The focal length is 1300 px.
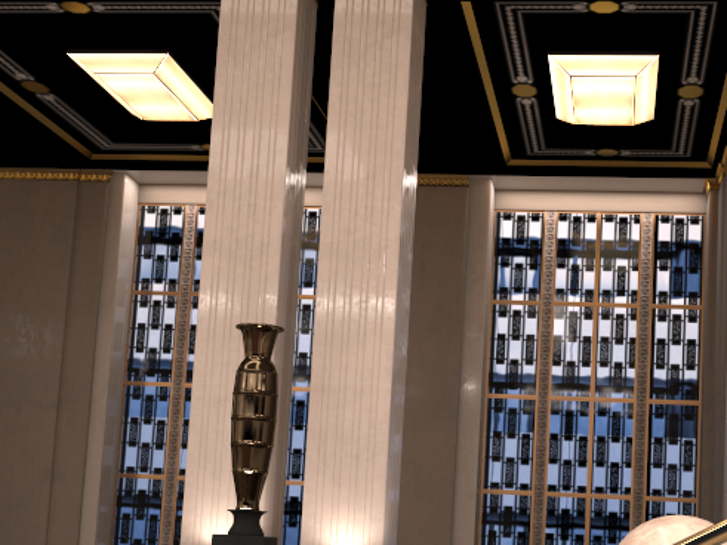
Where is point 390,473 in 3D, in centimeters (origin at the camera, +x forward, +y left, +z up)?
(1097, -22, -170)

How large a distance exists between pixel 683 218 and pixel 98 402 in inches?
339

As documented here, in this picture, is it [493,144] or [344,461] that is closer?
[344,461]

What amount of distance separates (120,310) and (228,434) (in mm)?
8352

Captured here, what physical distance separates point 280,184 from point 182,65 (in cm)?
434

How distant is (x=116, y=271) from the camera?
19.0 m

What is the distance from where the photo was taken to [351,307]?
11160 mm

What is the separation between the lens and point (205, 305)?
11416 mm

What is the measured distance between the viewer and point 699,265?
18.0 metres

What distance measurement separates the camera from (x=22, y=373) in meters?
18.8

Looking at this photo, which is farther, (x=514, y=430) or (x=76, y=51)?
(x=514, y=430)

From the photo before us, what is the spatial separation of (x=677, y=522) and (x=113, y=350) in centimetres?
1519

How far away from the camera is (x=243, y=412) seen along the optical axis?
31.7 feet

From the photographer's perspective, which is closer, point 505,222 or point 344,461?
point 344,461

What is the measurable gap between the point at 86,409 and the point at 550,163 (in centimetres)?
731

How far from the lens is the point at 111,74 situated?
1520 cm

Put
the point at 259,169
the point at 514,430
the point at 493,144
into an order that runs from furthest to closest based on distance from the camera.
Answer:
the point at 514,430, the point at 493,144, the point at 259,169

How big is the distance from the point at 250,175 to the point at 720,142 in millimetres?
7141

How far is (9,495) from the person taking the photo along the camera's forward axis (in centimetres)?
1847

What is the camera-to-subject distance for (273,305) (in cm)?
1130

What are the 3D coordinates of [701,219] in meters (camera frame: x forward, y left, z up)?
(18.13, -4.73, 0.74)

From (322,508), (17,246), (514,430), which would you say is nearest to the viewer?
(322,508)

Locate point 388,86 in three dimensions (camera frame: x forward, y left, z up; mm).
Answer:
(11528, -228, 1599)
